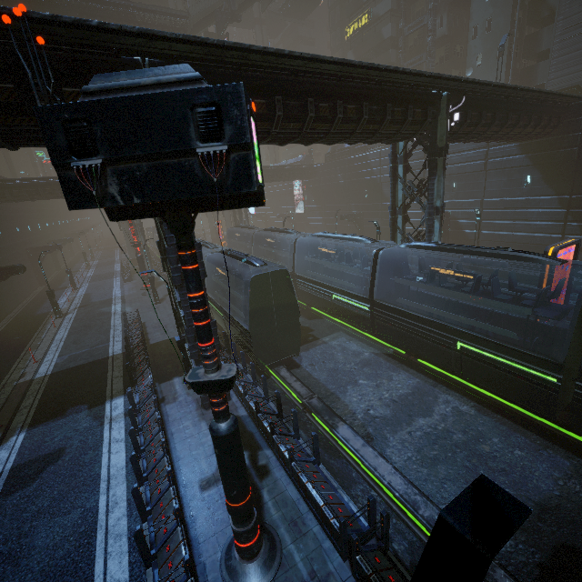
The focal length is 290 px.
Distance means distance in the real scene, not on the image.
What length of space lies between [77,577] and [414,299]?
654 inches

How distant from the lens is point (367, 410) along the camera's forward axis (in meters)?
12.5

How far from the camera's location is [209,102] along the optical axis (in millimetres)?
3547

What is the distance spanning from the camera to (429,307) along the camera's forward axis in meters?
12.9

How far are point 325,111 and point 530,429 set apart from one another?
46.4ft

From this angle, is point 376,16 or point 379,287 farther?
point 376,16

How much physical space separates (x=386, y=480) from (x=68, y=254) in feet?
245

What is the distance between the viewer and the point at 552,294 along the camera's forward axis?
10.2 metres

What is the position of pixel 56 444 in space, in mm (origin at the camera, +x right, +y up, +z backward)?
(-8776, -5743, -10906)

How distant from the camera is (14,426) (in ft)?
39.7

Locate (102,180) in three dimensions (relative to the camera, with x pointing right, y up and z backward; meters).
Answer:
(-2.50, 1.47, -3.86)

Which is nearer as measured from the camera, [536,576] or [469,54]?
[536,576]

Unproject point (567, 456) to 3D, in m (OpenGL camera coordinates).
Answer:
(9.11, -5.46, -9.58)

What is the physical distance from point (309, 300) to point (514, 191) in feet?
62.9

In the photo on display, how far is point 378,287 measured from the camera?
15.4 m

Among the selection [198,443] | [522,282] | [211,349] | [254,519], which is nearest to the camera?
[211,349]

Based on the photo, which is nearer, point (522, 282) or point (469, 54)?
point (522, 282)

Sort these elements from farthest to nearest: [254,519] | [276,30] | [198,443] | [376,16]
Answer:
[276,30], [376,16], [198,443], [254,519]

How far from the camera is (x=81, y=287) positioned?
34.7 metres

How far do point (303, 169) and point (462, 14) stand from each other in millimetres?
27255

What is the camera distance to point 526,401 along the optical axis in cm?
1033

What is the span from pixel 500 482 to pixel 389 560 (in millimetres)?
5065

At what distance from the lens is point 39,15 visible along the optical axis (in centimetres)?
614
